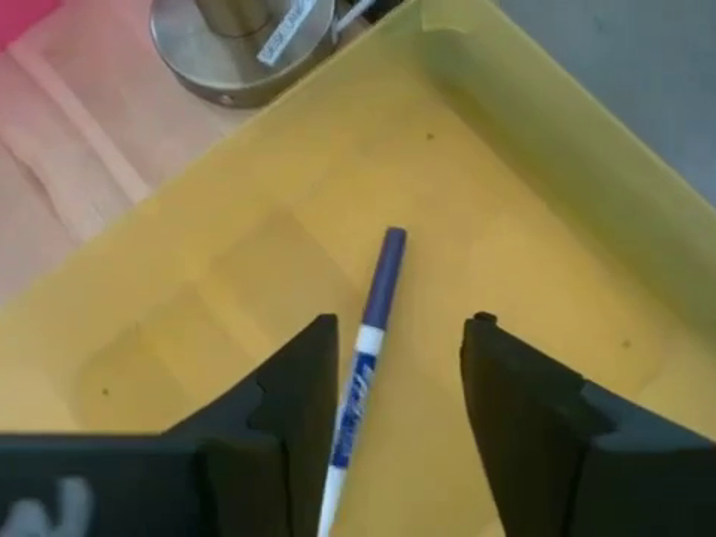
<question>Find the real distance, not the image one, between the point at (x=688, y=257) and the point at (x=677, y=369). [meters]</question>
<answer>Just about 0.060 meters.</answer>
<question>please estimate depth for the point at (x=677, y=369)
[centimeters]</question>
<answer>The camera is 21.9 centimeters from the point at (x=677, y=369).</answer>
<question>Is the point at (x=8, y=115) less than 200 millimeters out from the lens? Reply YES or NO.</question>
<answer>NO</answer>
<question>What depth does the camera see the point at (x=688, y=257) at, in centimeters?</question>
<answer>Maybe 19.2 centimeters.</answer>
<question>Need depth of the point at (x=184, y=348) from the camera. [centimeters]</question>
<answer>Roughly 23.2 centimeters.</answer>
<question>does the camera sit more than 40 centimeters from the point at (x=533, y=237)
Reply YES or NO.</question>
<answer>NO</answer>
